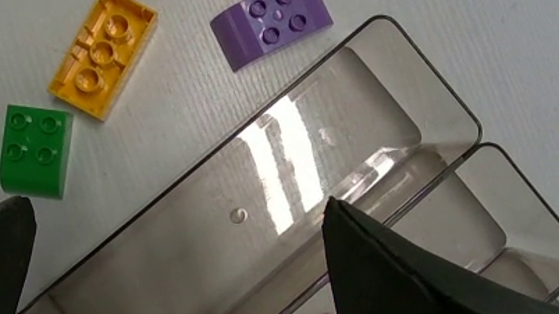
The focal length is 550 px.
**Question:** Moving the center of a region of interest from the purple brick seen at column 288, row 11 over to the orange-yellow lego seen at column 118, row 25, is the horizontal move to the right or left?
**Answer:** left

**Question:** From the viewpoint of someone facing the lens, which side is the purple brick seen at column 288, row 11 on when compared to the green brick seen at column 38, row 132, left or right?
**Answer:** left

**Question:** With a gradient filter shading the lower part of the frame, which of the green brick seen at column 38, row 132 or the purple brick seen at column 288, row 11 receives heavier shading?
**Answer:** the green brick

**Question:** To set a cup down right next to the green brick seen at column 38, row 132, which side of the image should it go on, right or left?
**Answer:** left

